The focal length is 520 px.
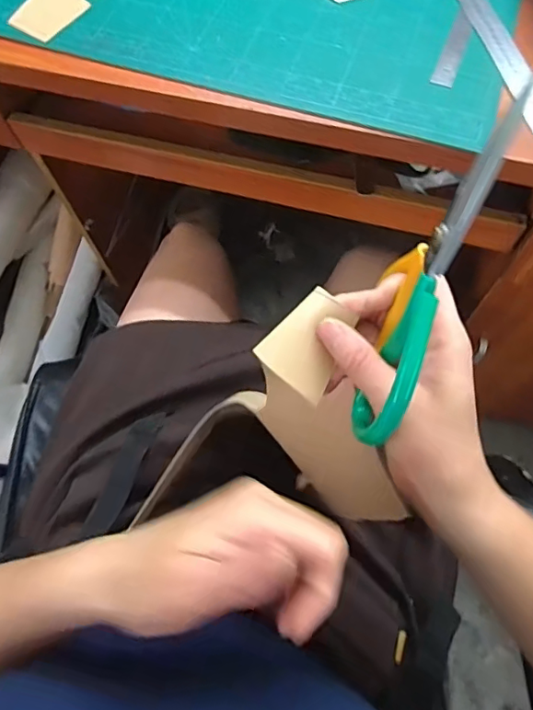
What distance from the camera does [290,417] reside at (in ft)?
1.232

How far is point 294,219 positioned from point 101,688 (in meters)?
1.031

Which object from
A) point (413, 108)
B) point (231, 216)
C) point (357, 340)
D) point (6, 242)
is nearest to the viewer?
point (357, 340)

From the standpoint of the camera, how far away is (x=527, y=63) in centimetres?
44.5

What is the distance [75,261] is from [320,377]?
77.7 centimetres

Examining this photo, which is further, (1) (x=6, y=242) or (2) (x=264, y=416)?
(1) (x=6, y=242)

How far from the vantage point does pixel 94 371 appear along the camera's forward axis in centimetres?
58.0

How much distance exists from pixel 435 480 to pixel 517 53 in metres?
0.420

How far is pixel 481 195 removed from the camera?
217 mm

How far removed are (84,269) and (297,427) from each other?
705 mm

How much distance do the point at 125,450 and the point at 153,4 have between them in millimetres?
443

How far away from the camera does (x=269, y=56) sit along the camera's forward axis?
1.513ft

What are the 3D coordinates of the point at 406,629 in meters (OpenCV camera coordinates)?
(0.113, 0.214, 0.449)

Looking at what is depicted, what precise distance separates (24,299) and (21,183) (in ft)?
0.707

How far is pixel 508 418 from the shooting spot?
109.2 cm

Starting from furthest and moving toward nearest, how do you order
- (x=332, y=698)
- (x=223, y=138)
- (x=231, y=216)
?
(x=231, y=216), (x=223, y=138), (x=332, y=698)

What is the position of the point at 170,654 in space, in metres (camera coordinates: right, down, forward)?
(-0.054, 0.166, 0.326)

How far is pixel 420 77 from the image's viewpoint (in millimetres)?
447

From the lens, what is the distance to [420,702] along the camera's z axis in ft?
1.388

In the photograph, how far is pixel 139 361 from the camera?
58.0cm

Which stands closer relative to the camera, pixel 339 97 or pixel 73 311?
pixel 339 97

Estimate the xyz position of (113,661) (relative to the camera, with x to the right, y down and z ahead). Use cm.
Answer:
(-8.3, 16.5, 31.7)
